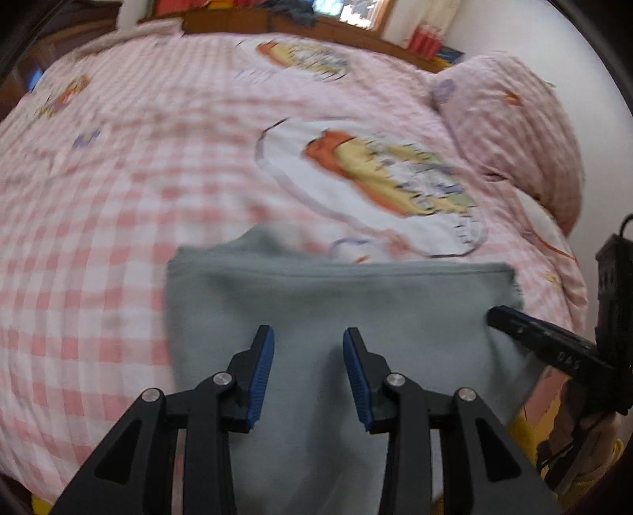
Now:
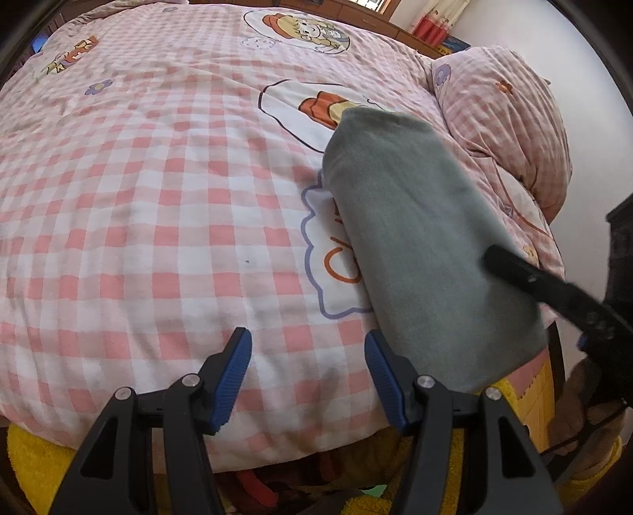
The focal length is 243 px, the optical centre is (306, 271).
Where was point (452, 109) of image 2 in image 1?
[461, 130]
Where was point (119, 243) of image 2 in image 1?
[113, 357]
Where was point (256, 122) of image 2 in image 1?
[254, 181]
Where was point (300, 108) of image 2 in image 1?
[305, 154]
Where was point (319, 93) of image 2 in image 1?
[323, 132]
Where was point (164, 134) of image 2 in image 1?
[150, 206]
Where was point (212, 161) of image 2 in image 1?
[204, 243]
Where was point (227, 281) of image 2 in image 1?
hidden
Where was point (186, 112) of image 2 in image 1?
[175, 173]
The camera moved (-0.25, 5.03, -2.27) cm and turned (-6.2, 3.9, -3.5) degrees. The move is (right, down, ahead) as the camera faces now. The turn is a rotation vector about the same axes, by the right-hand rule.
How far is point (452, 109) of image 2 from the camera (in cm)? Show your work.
Same point in image 1: (461, 130)
Lens distortion: too large to triangulate
Depth by eye ≈ 44.9 cm
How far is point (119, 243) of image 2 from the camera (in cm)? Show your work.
Same point in image 1: (113, 357)
Lens distortion: too large to triangulate
Depth by eye ≈ 12.1 cm
